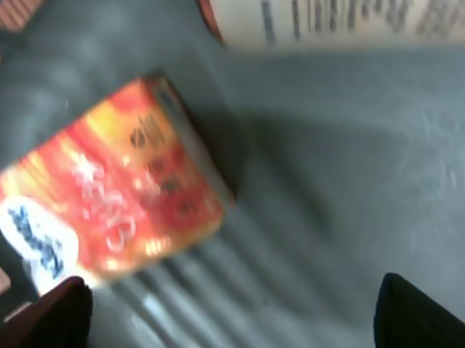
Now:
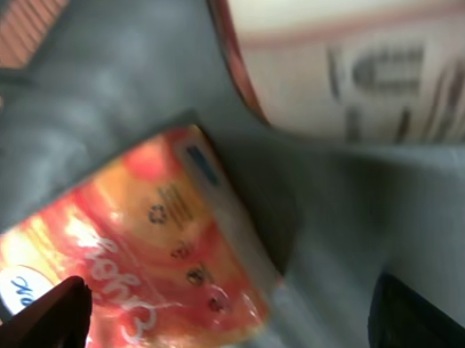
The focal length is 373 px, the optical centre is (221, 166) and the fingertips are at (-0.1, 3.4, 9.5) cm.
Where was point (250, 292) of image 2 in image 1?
[210, 196]
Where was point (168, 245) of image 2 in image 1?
[146, 164]
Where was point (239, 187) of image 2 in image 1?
[200, 131]
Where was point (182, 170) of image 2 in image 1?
[156, 105]
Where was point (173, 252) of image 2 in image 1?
[150, 169]
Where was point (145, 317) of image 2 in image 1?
[126, 227]
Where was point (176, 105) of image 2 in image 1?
[147, 64]
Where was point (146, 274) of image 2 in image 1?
[128, 189]
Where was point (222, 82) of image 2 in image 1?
[183, 46]
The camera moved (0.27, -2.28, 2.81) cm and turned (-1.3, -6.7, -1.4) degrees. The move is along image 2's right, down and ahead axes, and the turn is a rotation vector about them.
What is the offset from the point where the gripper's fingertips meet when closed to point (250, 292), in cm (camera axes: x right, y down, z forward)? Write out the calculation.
Match in image 1: (210, 196)
Lens distortion: small
Without the rotation = (210, 196) rotated by (1.3, 6.7, 1.4) degrees = (253, 188)
Disparity in y = 188 - 292 = -104 px
Pixels from centre = 188 - 166 = 22 px
Depth = (focal length * move down - pixels from centre * move ahead) / disparity = (373 * (-2.28) - 22 * 2.81) / (-104) = (-850.44 - 61.82) / (-104) = -912.26 / (-104) = 8.8 cm
Right of the camera = (x - centre x) * depth / focal length = (250 - 221) * 8.8 / 373 = 0.7 cm
Down from the camera = (y - centre y) * depth / focal length = (292 - 166) * 8.8 / 373 = 3.0 cm
Offset = (right, down, depth) - fingertips = (0.7, 3.0, 8.8) - (-0.1, 3.4, 9.5) = (0.8, -0.4, -0.7) cm
Would closing now pinch that exact spot? yes
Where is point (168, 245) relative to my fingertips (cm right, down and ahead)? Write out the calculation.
Match in image 1: (146, 164)
Lens distortion: small
Without the rotation = (146, 164) rotated by (1.3, 6.7, 1.4) degrees = (191, 154)
Disparity in y = 154 - 245 = -91 px
Pixels from centre = 154 - 166 = -12 px
Depth = (focal length * move down - pixels from centre * move ahead) / disparity = (373 * (-2.28) - (-12) * 2.81) / (-91) = (-850.44 - (-33.72)) / (-91) = -816.72 / (-91) = 9.0 cm
Right of the camera = (x - centre x) * depth / focal length = (168 - 221) * 9.0 / 373 = -1.3 cm
Down from the camera = (y - centre y) * depth / focal length = (245 - 166) * 9.0 / 373 = 1.9 cm
Offset = (right, down, depth) - fingertips = (-1.3, 1.9, 9.0) - (-0.1, 3.4, 9.5) = (-1.2, -1.5, -0.5) cm
Would closing now pinch that exact spot? maybe
